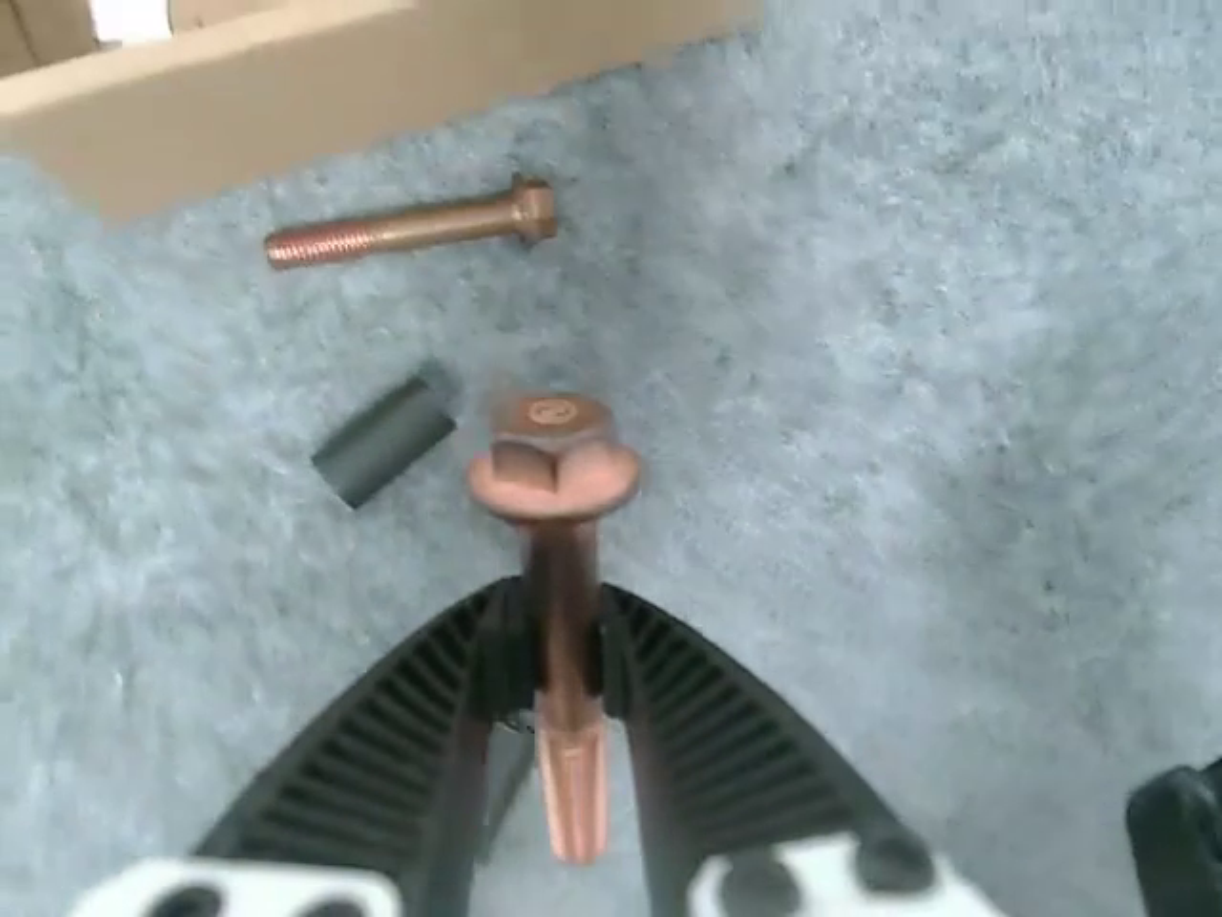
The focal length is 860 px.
Q: Hey, how wide's the short dark sleeve, in cm?
A: 1.8 cm
Q: At which pixel can you see the box, and how far away, in cm?
A: (344, 86), 19.0 cm
